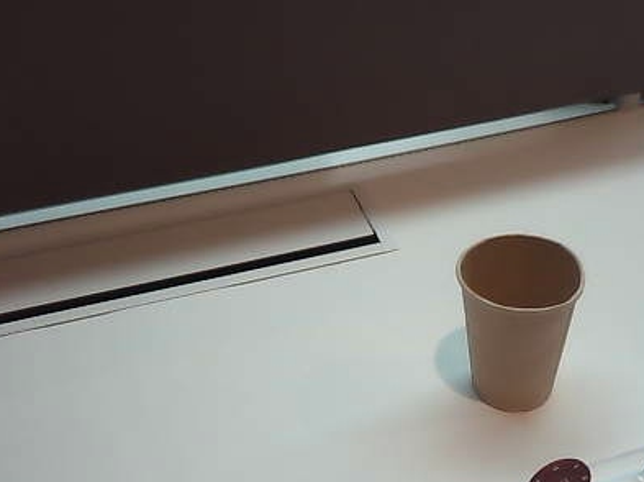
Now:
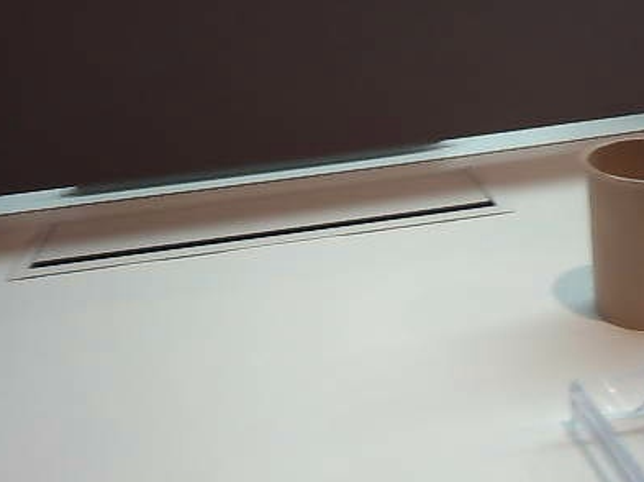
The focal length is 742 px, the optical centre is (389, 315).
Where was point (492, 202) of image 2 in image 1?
[375, 237]
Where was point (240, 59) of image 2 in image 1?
[103, 93]
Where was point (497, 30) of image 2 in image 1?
[373, 48]
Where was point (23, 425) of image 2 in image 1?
out of view
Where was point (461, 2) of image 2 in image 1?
[334, 23]
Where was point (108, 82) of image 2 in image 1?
out of view
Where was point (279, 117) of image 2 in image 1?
[153, 146]
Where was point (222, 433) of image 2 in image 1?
out of view
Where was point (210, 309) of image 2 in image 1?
[102, 397]
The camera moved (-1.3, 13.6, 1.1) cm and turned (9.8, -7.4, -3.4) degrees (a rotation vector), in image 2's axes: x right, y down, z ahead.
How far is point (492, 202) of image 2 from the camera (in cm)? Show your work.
In image 1: (375, 237)
Lens distortion: small
Without the rotation = (375, 237) rotated by (-9.8, 7.4, 3.4) degrees = (472, 366)
Parallax in y = 366 - 202 = 164 px
Pixels from centre = 366 - 315 = 51 px
Depth = (focal length * move down - pixels from centre * move ahead) / parallax = (742 * 13.6 - 51 * 1.1) / 164 = (10091.2 - 56.1) / 164 = 10035.1 / 164 = 61.2 cm
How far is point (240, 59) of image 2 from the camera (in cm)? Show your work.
In image 1: (103, 93)
Lens distortion: small
Without the rotation = (103, 93) rotated by (-9.8, 7.4, 3.4) degrees = (225, 219)
Parallax in y = 219 - 59 = 160 px
Pixels from centre = 219 - 315 = -96 px
Depth = (focal length * move down - pixels from centre * move ahead) / parallax = (742 * 13.6 - (-96) * 1.1) / 160 = (10091.2 - (-105.6)) / 160 = 10196.8 / 160 = 63.7 cm
